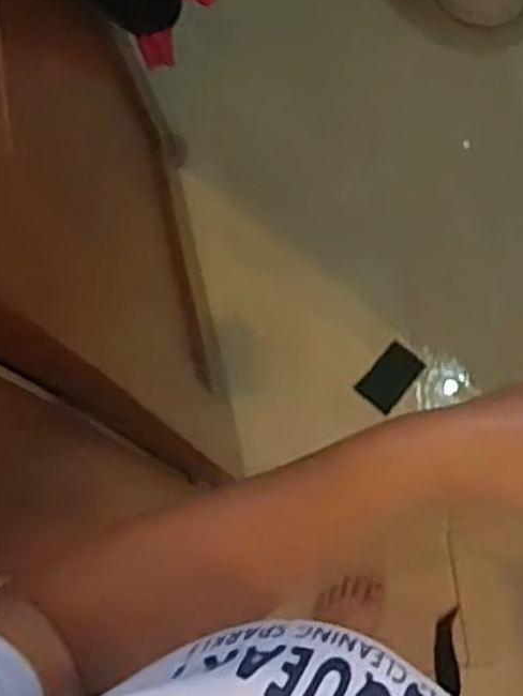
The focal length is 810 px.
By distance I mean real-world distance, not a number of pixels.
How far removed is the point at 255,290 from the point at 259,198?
0.582 feet

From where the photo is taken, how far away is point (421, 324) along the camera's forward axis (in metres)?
1.583

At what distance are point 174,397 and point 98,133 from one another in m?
0.348

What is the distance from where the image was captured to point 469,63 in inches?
60.61

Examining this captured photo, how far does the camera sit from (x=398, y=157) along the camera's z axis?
5.197ft

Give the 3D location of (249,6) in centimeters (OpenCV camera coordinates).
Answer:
(-2.1, -63.0, 144.8)

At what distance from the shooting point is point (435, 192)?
159.0cm

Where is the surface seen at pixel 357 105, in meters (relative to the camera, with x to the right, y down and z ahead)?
(0.192, -0.487, 1.562)

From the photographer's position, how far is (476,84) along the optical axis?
1548 millimetres

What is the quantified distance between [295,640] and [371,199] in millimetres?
1406

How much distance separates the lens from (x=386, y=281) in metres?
1.592

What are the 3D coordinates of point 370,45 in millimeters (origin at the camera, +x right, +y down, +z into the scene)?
(215, -601, 1533)

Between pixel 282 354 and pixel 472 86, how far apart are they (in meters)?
0.659

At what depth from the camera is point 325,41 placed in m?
1.516

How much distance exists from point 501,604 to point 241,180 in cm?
86.5

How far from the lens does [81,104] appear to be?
995mm

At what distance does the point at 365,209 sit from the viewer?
1.594 m
